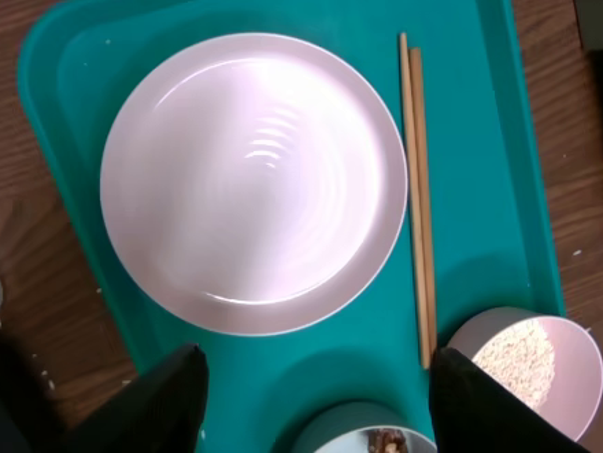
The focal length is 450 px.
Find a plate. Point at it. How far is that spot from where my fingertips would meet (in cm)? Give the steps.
Where the fingertips would meet: at (316, 365), depth ~ 9.5 cm
Plate: at (254, 173), depth ~ 28.7 cm
Ahead = object depth - fingertip depth = 28.7 - 9.5 = 19.2 cm
Right of the fingertips ~ -4.2 cm
Down from the fingertips ~ -5.5 cm
Straight-line distance = sqrt(ahead**2 + right**2 + down**2) = sqrt(19.2**2 + (-4.2)**2 + (-5.5)**2) = 20.4 cm
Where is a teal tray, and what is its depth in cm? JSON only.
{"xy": [339, 2], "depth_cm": 28.2}
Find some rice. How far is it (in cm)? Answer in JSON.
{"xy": [515, 357], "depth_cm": 34.2}
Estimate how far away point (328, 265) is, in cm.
30.7
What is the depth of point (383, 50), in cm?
29.3
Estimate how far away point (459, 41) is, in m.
0.302
